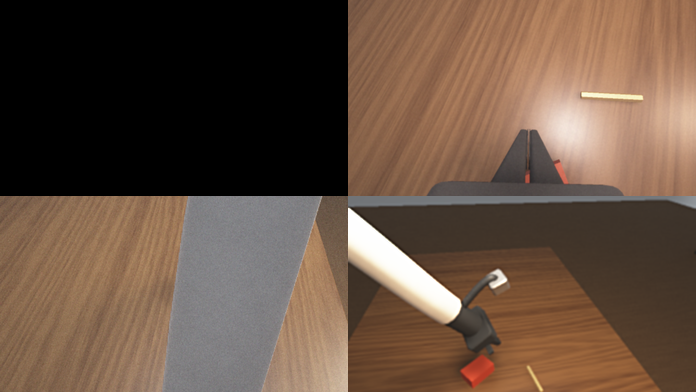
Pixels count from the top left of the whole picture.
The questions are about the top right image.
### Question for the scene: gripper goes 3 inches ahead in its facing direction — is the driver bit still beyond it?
No.

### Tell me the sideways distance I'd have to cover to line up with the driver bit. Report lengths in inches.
right: 3.8

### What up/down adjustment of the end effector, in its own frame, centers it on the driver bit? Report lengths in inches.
up: 0.6

